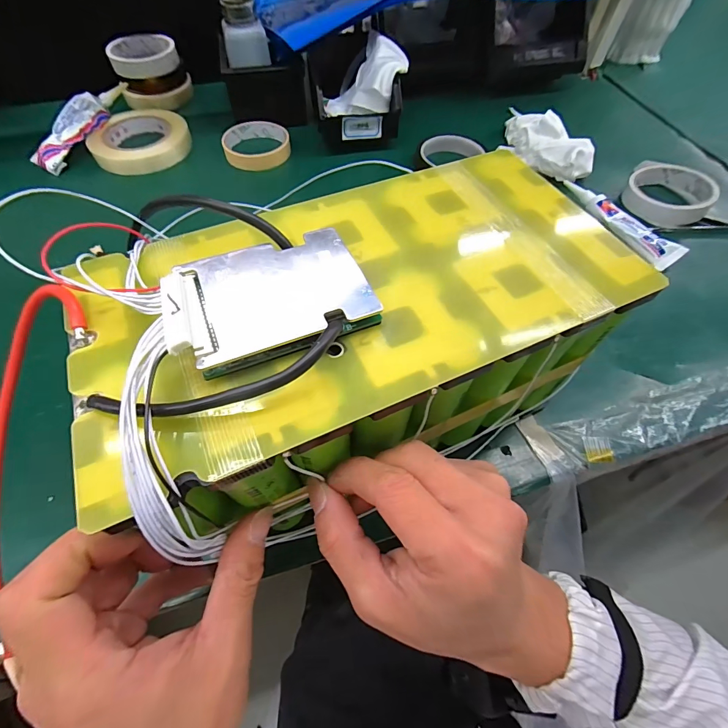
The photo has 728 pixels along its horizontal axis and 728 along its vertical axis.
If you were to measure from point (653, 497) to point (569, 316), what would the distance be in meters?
0.47

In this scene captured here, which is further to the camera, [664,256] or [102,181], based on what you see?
[102,181]

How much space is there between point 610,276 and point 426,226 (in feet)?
0.32

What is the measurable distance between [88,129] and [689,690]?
2.516ft

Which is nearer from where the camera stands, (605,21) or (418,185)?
(418,185)

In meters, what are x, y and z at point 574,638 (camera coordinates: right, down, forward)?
(0.108, 0.141, 0.192)

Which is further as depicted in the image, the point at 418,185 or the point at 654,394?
the point at 654,394

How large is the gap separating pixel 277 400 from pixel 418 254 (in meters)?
0.11

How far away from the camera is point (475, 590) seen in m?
0.14

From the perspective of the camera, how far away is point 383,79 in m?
0.46

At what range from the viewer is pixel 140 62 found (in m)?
0.52

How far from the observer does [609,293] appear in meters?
0.18

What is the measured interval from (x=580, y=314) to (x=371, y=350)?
10.1cm

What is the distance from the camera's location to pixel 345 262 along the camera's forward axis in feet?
0.59

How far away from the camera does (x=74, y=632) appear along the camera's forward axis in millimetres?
127

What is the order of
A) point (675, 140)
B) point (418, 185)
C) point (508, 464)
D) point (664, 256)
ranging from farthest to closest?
1. point (675, 140)
2. point (664, 256)
3. point (508, 464)
4. point (418, 185)

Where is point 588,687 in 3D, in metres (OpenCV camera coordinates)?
(0.111, 0.160, 0.185)

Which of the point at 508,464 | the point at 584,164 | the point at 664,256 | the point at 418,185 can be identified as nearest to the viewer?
the point at 418,185

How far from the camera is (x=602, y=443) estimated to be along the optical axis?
290mm

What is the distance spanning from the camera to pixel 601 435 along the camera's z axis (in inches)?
11.54

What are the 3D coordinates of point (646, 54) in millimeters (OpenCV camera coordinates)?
(459, -504, 608)

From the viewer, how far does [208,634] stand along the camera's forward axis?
15.8 cm

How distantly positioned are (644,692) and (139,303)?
12.79 inches
